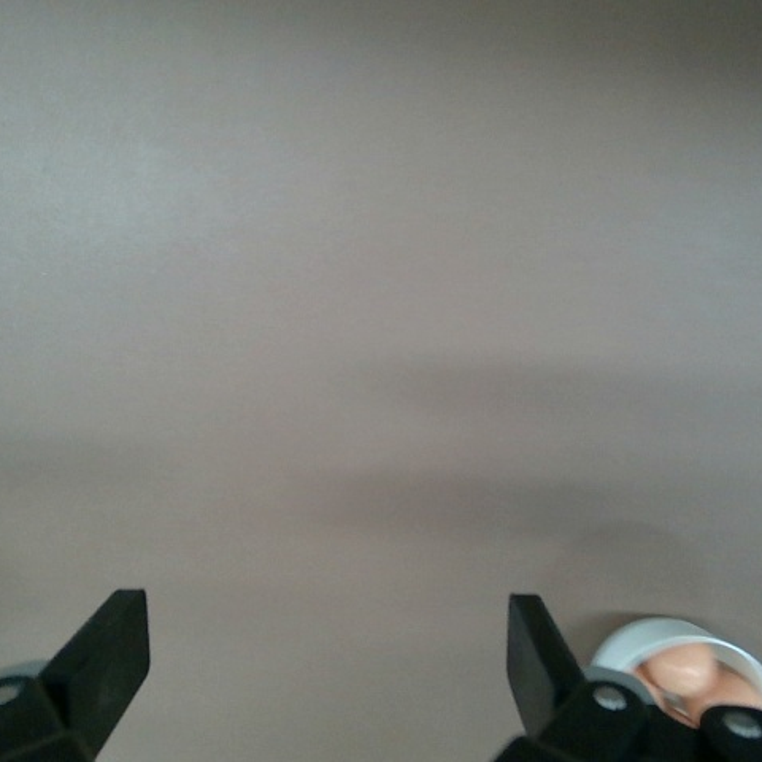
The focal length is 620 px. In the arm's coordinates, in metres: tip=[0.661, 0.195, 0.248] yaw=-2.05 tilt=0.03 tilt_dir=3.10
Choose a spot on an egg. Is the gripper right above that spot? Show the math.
Egg: pixel (685, 670)
Spot straight below the gripper: (349, 419)
Offset right in the image ≈ 0.216 m
Offset up in the image ≈ -0.163 m
Image right, in the arm's axes = (cos(yaw), sin(yaw)) = (cos(-2.05), sin(-2.05)) = (-0.461, -0.887)
Image up, in the arm's axes = (-sin(yaw), cos(yaw)) = (0.887, -0.461)
Move = offset right * image right + offset up * image up = 0.216 * (-0.461, -0.887) + (-0.163) * (0.887, -0.461) = (-0.244, -0.116) m
New position = tip + move = (0.661, 0.195) + (-0.244, -0.116) = (0.417, 0.079) m
Length of the move = sqrt((-0.244)^2 + (-0.116)^2) = 0.270 m
Lined up (within 0.02 m)? 0.270 >= 0.02, so no
